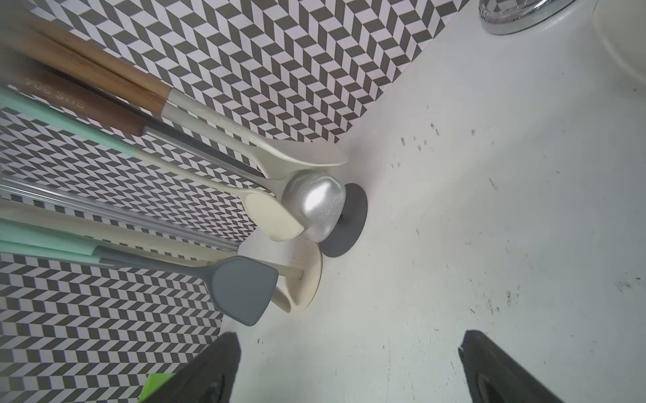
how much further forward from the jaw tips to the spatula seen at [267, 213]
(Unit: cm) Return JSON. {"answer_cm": 21.5}
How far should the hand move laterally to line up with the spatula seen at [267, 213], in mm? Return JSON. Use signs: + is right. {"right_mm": -98}
